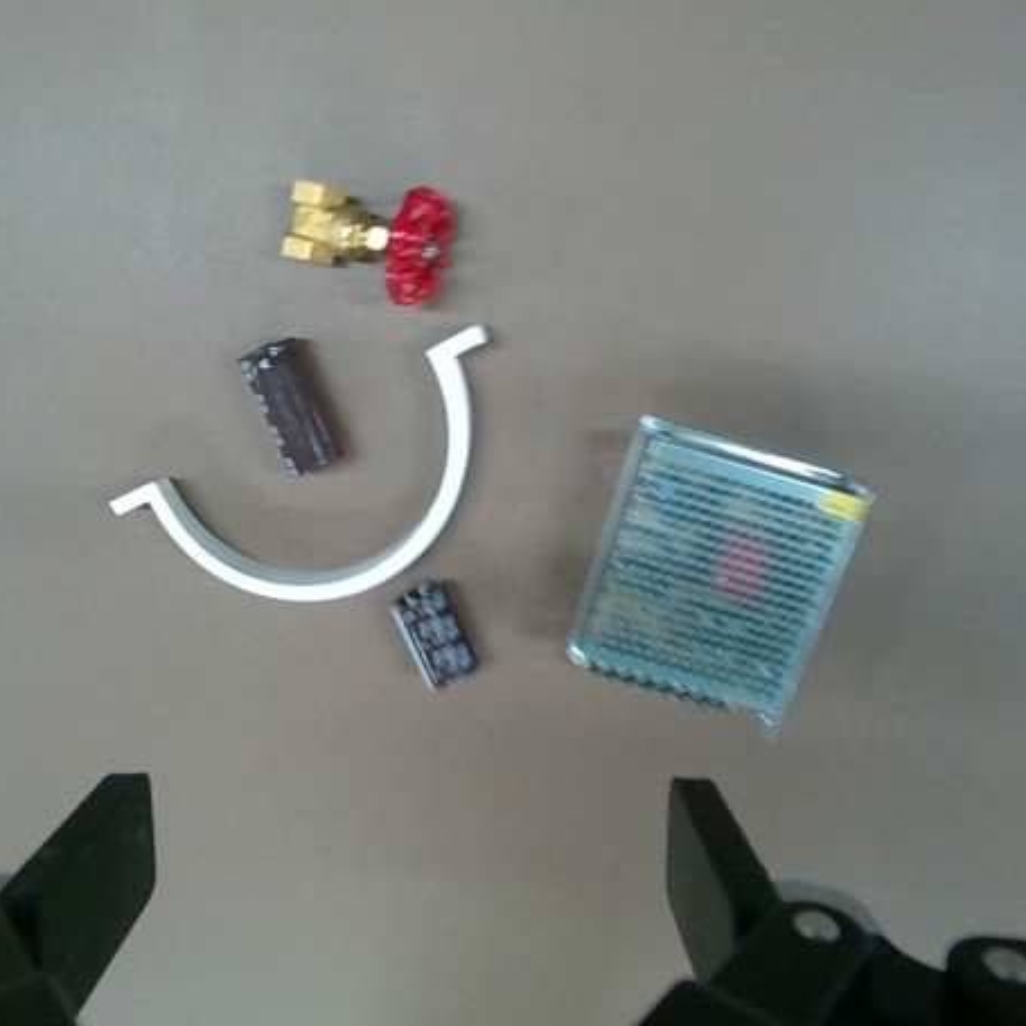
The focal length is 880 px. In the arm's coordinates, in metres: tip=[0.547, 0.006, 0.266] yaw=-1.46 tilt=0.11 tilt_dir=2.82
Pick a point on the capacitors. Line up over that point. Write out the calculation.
Capacitors: at (434, 634)
Going straight down, the gripper lands at: (470, 514)
Gap right in the picture ≈ -0.018 m
Gap up in the picture ≈ -0.056 m
Picture right, in the arm's axes = (cos(yaw), sin(yaw)) = (cos(-1.46), sin(-1.46)) = (0.111, -0.994)
Picture up, in the arm's axes = (-sin(yaw), cos(yaw)) = (0.994, 0.111)
Move = gap right · picture right + gap up · picture up = -0.018 · (0.111, -0.994) + (-0.056) · (0.994, 0.111) = (-0.058, 0.012) m
New position = tip + move = (0.547, 0.006) + (-0.058, 0.012) = (0.489, 0.018) m
Length of the move = √((-0.058)² + 0.012²) = 0.059 m
Lined up to begin with (within 0.02 m)? 0.059 ≥ 0.02, so no
